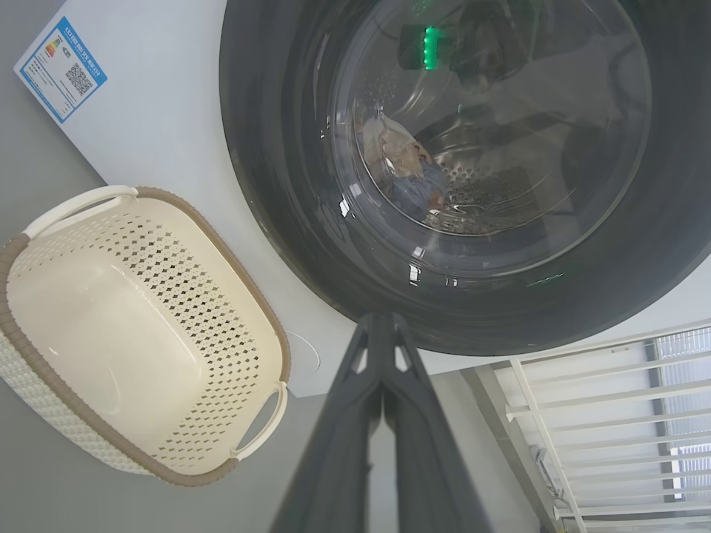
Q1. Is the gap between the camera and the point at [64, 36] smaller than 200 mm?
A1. Nope.

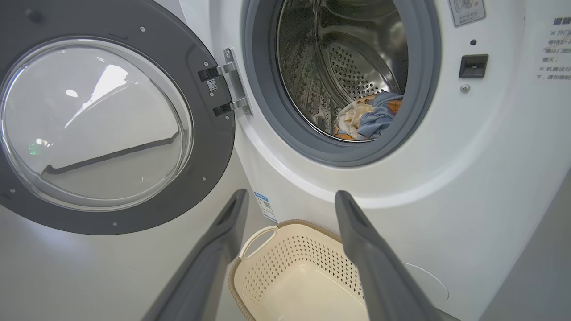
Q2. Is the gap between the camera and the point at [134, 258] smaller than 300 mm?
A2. Nope.

